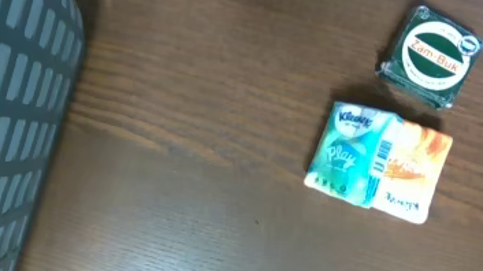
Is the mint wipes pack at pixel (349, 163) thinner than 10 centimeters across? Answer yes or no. yes
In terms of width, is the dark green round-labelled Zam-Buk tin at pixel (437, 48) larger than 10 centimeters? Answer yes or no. no
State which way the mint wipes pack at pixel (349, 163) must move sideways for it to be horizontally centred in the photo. left
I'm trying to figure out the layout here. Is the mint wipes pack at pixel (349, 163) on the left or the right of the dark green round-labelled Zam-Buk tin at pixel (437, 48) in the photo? left
